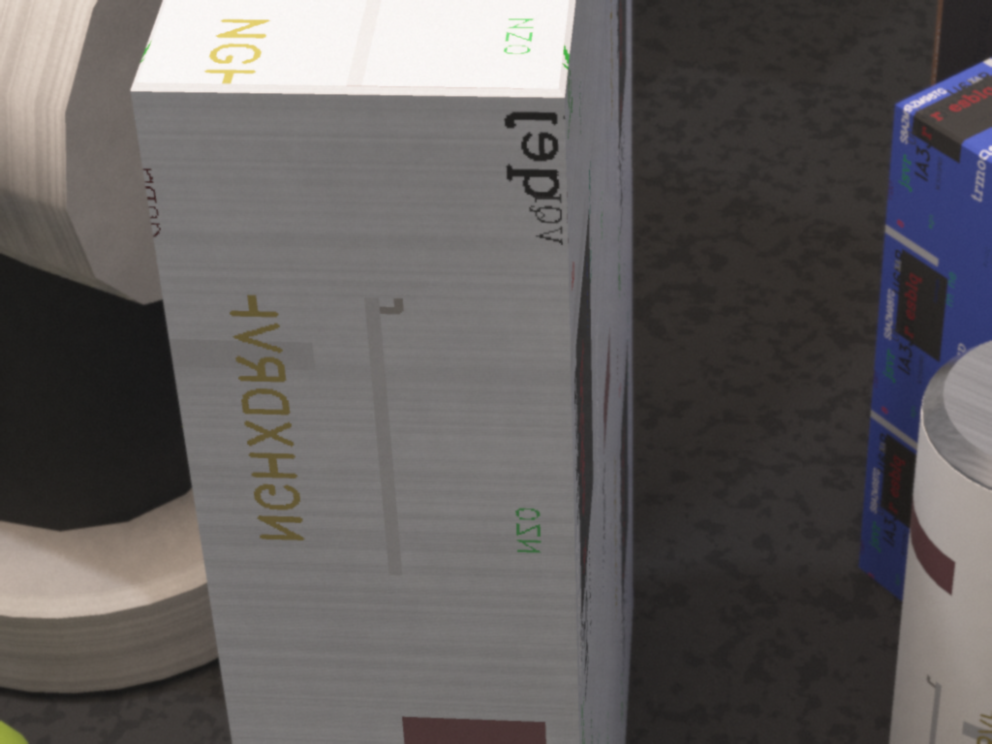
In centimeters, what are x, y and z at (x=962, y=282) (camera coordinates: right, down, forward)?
(10.9, -2.1, 57.1)

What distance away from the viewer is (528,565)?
36.4 centimetres

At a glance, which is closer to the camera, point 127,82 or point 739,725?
point 127,82

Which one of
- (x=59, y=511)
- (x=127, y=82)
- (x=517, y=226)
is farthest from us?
(x=59, y=511)

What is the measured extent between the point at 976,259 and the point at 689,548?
0.14m

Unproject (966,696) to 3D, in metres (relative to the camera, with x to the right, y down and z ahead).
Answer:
(0.101, 0.070, 0.528)

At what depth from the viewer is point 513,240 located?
326 mm

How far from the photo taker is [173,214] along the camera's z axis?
0.33 meters

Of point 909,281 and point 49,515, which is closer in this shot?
point 909,281

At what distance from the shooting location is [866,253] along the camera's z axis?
76.7cm

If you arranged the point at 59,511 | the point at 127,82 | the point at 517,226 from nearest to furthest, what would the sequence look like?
1. the point at 517,226
2. the point at 127,82
3. the point at 59,511

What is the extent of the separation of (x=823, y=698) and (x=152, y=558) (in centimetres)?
17.4

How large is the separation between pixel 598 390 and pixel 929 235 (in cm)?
17.7

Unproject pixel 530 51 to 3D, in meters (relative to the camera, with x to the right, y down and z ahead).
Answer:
(0.004, -0.042, 0.318)

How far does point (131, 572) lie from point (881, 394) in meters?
0.19

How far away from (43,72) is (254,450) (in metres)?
0.19

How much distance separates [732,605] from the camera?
0.65m

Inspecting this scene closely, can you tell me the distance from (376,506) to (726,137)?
0.48 m

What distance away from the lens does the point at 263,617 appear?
0.38 meters

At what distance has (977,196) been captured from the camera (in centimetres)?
55.4

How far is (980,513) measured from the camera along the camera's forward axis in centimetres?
49.6

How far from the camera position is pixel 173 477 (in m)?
0.63

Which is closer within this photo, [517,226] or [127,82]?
[517,226]
